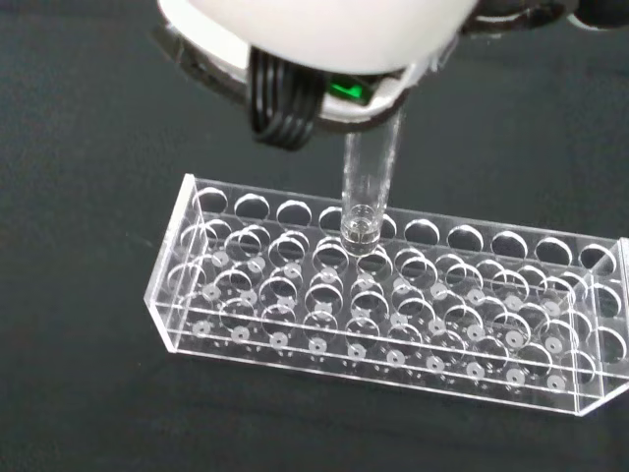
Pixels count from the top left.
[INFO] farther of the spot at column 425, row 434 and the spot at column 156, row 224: spot at column 156, row 224
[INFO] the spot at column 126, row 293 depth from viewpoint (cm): 37.9
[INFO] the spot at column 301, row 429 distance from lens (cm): 34.2
